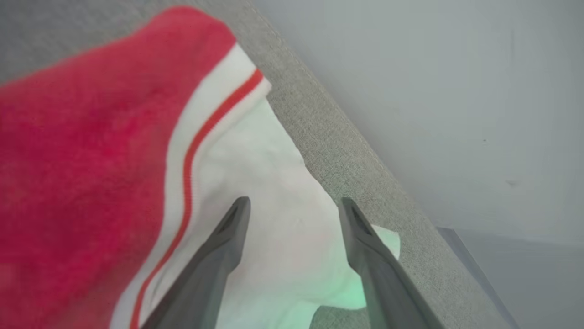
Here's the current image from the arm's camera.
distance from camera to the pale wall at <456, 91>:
22 cm
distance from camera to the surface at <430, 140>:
29 cm
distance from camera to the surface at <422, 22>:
19 cm
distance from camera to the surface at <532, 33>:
15 cm
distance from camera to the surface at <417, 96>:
25 cm
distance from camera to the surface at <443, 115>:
25 cm
